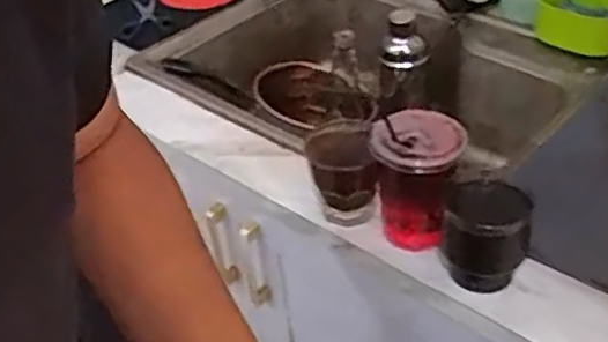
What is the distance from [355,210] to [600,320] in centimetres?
24.9

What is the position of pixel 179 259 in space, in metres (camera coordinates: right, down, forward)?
(-0.067, 0.047, 0.399)

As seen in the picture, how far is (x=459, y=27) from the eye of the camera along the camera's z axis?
107.9cm

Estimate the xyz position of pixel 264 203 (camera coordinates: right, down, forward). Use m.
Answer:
(-0.044, 0.036, 0.822)

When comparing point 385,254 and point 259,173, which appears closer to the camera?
point 385,254

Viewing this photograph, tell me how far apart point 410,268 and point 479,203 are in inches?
3.90

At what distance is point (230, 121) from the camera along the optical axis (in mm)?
916

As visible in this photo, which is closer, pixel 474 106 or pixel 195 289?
pixel 195 289

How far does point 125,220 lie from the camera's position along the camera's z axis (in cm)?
39.1

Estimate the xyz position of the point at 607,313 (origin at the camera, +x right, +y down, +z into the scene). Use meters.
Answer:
(0.269, 0.126, 0.654)

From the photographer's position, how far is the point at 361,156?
71.4 centimetres

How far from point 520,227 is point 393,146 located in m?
0.131

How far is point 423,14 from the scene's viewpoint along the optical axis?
1.104 m

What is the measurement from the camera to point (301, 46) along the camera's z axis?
1207 millimetres

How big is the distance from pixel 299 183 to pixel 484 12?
0.440 m

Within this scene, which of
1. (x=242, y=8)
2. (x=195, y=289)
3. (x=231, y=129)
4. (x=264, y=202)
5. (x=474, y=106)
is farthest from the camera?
(x=242, y=8)

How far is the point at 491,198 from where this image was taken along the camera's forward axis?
2.159 feet

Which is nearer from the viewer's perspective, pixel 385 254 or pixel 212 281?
pixel 212 281

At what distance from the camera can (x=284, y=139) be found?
0.878 meters

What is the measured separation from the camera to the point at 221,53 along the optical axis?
3.946ft

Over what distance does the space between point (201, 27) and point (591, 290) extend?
72.9cm

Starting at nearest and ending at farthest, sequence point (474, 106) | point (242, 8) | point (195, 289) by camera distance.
point (195, 289), point (474, 106), point (242, 8)

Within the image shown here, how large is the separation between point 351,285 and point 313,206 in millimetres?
95
